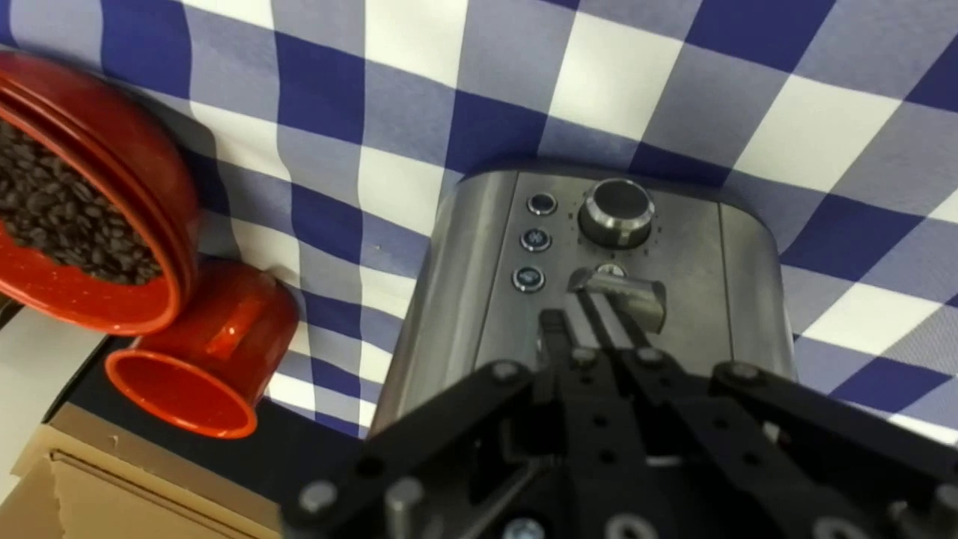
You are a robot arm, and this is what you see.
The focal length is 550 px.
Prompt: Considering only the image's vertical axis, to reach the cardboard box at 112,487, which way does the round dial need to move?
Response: down

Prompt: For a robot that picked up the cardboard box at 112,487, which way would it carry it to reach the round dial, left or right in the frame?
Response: right

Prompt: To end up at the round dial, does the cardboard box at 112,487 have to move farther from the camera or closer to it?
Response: closer

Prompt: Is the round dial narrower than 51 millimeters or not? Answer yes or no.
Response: yes

